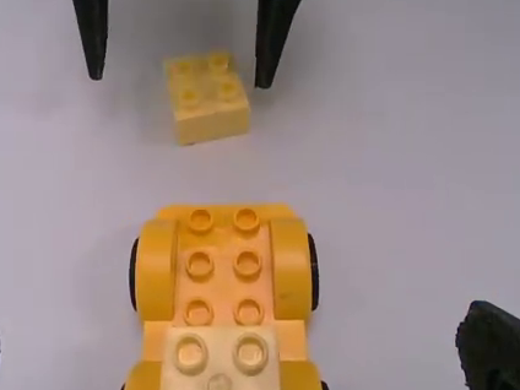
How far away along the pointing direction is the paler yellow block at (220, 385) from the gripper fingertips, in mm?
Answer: 13
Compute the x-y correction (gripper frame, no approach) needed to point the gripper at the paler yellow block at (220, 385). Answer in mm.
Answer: left: 1, then down: 34
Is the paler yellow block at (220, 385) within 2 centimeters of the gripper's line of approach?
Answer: No
